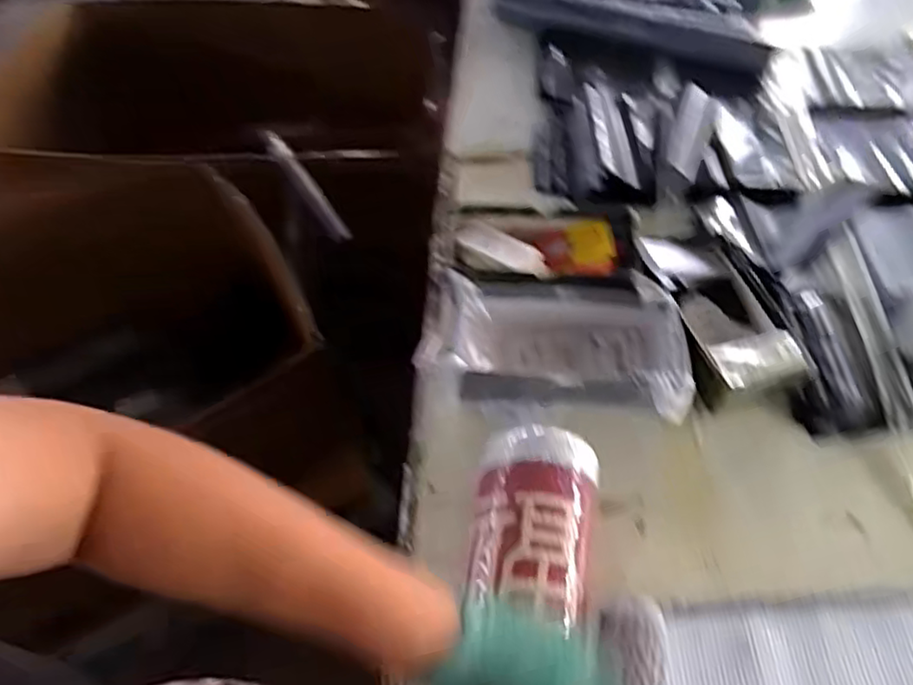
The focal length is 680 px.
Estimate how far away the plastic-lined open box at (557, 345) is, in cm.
72.3
